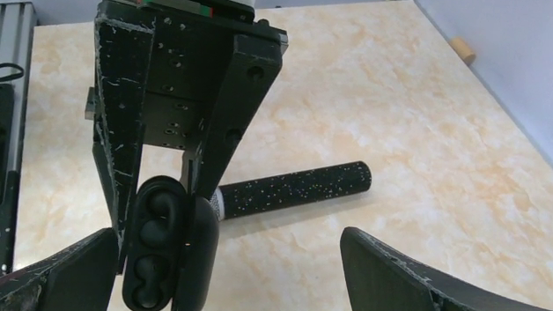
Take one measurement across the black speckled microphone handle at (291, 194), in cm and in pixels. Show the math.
True size ≈ 3.8 cm
Edge pixels: (288, 174), (294, 206)
Size in pixels = √((294 − 288)² + (206 − 174)²) = 33 px
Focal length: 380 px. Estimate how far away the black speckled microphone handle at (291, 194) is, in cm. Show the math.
Depth = focal length × true size ÷ size in pixels = 380 × 3.8 ÷ 33 = 43.8 cm
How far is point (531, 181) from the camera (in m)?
0.516
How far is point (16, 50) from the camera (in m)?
0.582
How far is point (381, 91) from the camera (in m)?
0.594
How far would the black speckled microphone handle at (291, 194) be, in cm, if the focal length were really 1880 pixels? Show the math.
Depth = focal length × true size ÷ size in pixels = 1880 × 3.8 ÷ 33 = 216.5 cm
